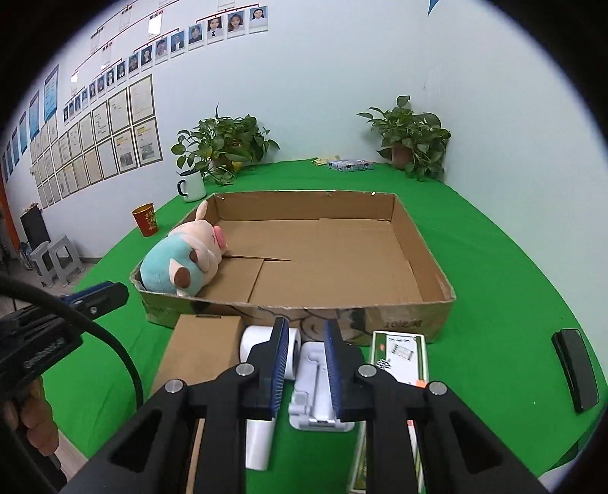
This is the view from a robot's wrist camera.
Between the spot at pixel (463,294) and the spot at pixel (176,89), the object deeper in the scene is the spot at pixel (176,89).
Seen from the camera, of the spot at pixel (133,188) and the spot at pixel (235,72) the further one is the spot at pixel (133,188).
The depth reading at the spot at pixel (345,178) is 90 centimeters.
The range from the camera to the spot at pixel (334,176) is 93 centimeters.
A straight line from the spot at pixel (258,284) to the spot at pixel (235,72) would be 130 centimeters long.
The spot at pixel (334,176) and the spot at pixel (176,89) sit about 118 centimeters from each other.
